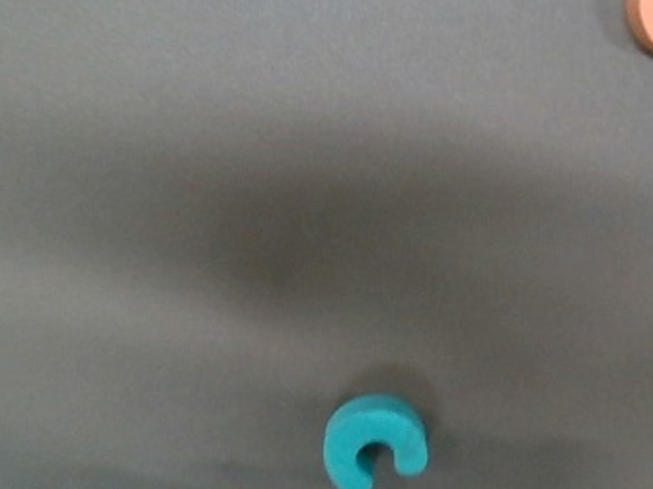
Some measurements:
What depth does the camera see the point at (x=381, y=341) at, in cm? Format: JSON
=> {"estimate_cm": 17.5}
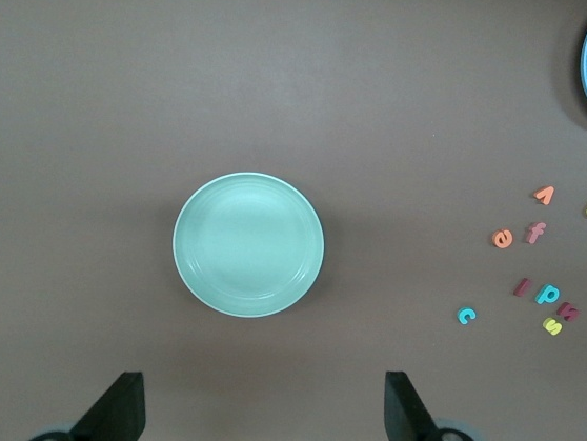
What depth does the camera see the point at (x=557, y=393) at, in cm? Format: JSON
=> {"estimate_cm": 63.2}
